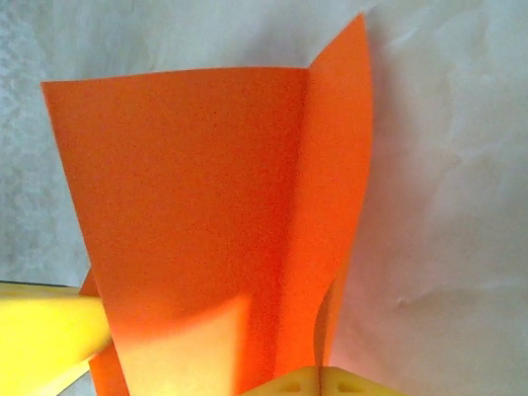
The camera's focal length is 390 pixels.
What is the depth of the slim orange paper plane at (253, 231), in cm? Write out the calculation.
Physical size ≈ 7.1 cm
Edge pixels: (91, 260), (358, 213)
Size in pixels = √((358 − 91)² + (260 − 213)²) = 271 px
Depth = focal length × physical size ÷ size in pixels = 390 × 7.1 ÷ 271 = 10.2 cm
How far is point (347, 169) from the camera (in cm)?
10.4
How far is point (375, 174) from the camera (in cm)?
10.3
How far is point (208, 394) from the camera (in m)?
0.12
